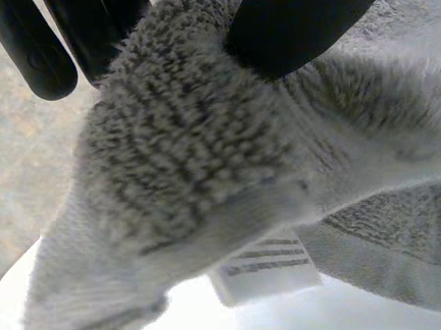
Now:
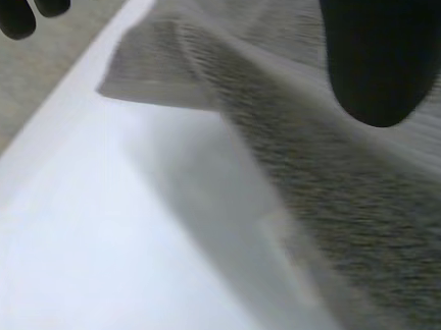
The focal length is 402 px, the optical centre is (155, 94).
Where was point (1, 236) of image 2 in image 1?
out of view
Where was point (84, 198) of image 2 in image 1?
out of view
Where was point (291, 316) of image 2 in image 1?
out of view
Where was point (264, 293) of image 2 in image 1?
out of view
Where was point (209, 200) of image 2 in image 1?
out of view
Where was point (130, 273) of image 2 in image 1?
out of view
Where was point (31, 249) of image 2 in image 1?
out of view
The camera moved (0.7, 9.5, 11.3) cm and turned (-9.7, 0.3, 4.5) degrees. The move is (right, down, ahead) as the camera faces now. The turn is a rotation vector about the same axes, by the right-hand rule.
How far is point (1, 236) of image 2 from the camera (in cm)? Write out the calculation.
In image 1: out of view, so can't triangulate
Depth by eye: about 39.6 cm
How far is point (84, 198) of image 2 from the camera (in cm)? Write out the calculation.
In image 1: out of view, so can't triangulate
Depth by eye: about 31.5 cm
